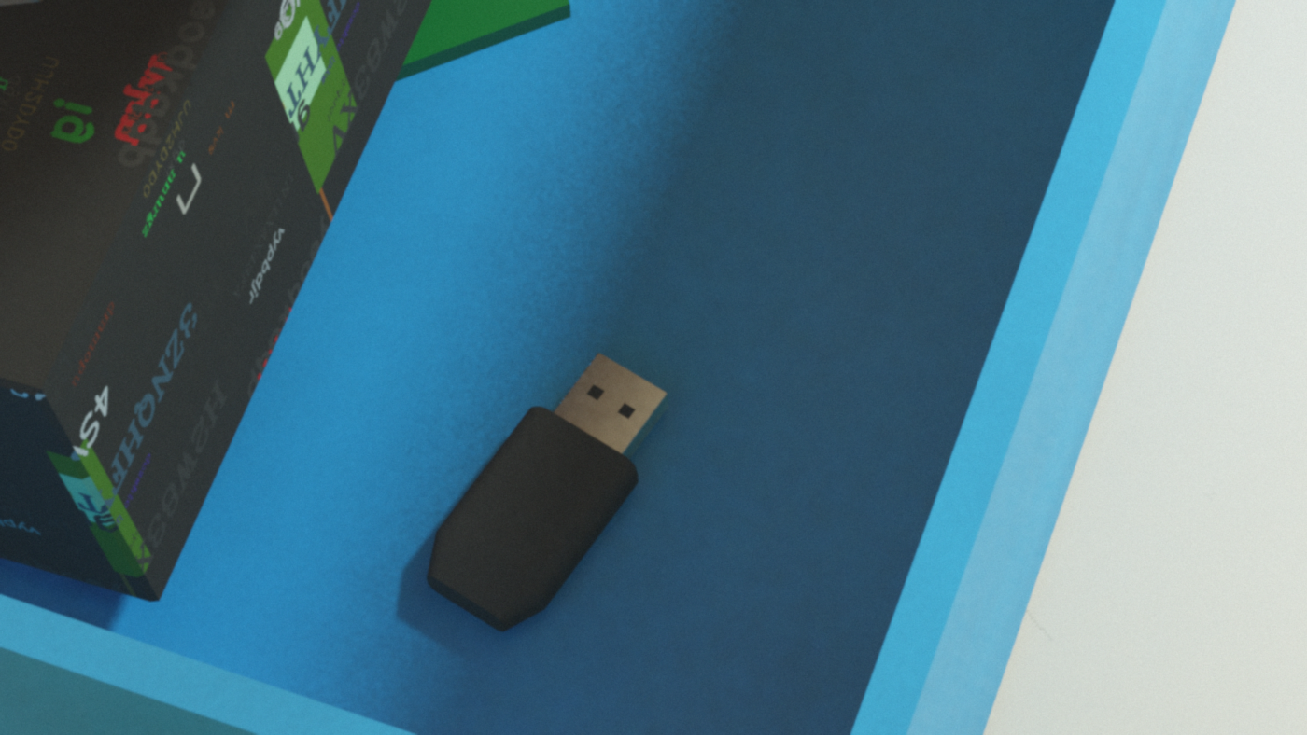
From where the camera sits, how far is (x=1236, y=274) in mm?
549

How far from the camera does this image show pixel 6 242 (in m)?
0.471

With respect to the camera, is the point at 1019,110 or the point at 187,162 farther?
the point at 1019,110

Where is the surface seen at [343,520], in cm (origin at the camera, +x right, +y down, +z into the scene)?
(-4.4, 2.1, 53.0)

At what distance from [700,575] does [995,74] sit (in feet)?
0.302

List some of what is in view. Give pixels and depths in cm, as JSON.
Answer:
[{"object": "USB stick", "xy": [545, 497], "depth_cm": 52.3}]

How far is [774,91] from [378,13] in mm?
62

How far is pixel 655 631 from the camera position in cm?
52.2

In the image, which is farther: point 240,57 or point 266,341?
point 266,341

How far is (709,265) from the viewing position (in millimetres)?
547

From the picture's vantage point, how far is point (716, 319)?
21.38 inches

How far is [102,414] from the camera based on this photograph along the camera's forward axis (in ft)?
1.576

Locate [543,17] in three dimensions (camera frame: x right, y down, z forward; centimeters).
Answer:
(-1.6, -5.2, 56.3)

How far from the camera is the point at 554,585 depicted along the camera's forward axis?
51.9 centimetres

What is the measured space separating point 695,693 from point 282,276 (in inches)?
3.23

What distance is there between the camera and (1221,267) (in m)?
0.550

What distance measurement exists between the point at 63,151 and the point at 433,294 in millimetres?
83

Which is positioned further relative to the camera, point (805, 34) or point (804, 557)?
point (805, 34)
